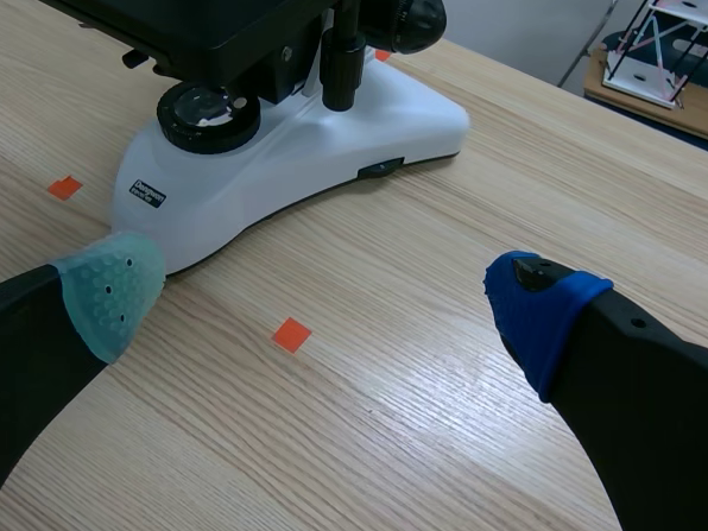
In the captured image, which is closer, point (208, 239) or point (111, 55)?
point (208, 239)

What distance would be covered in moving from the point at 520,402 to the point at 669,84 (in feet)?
3.885

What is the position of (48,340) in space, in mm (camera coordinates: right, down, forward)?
(-58, 14, 89)

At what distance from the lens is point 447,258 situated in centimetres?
36.5

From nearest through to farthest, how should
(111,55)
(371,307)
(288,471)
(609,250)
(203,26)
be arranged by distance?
(203,26)
(288,471)
(371,307)
(609,250)
(111,55)

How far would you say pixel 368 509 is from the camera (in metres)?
0.264

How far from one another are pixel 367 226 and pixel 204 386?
0.171 m

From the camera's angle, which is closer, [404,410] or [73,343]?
[73,343]

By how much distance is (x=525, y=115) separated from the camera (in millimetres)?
478

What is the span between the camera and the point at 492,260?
0.369 m

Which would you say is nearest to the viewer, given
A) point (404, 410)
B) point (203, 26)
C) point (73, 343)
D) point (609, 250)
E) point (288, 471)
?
point (73, 343)

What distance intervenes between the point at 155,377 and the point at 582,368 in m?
0.267

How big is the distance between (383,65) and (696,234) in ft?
1.048

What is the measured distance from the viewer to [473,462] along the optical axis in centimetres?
28.4

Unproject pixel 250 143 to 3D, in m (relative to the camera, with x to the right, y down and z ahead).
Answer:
(-0.068, -0.080, 0.304)

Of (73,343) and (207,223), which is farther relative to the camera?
(207,223)

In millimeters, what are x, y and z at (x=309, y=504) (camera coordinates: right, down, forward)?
(-25, 134, 262)

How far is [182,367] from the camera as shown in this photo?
0.970ft

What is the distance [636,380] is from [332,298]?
266mm

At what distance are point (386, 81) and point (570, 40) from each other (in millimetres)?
1213

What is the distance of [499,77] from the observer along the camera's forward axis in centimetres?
51.3

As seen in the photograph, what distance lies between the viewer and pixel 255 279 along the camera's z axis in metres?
0.336

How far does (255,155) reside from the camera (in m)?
0.304
